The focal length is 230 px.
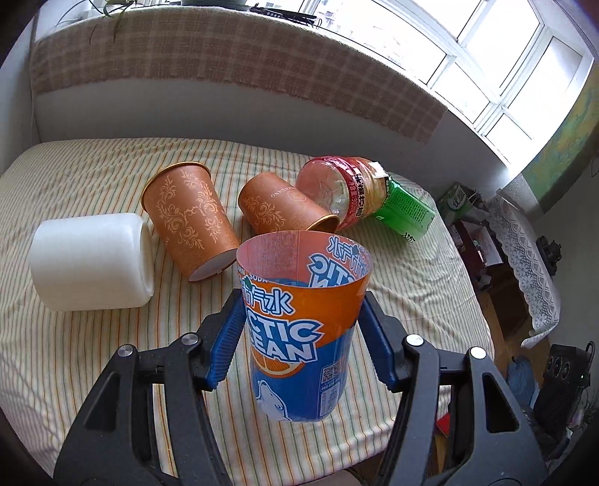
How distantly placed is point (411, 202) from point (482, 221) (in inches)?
29.89

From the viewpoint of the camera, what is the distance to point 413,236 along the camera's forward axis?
298mm

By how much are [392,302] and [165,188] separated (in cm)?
26.4

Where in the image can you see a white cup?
[90, 262]

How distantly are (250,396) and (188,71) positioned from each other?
44.1cm

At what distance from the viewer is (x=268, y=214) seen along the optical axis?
0.647 feet

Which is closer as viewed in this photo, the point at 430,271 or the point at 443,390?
the point at 443,390

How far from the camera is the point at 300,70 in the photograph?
1.053ft

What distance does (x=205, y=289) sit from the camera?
0.609 ft

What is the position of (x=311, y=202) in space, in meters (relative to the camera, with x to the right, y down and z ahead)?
(0.010, -0.031, 0.204)

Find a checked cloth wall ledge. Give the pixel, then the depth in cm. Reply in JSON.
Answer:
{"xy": [225, 64], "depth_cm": 28.2}

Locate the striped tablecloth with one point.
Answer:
(94, 355)

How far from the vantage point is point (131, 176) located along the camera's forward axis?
0.213 m

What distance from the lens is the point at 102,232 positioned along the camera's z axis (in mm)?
108

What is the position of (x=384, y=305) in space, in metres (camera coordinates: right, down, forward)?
(0.098, 0.080, 0.247)

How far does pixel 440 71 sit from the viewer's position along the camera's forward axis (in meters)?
0.949

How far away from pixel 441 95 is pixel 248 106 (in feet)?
4.880

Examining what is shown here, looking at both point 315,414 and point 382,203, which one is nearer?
point 315,414

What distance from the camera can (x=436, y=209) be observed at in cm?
43.7

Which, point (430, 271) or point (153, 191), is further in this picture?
point (430, 271)
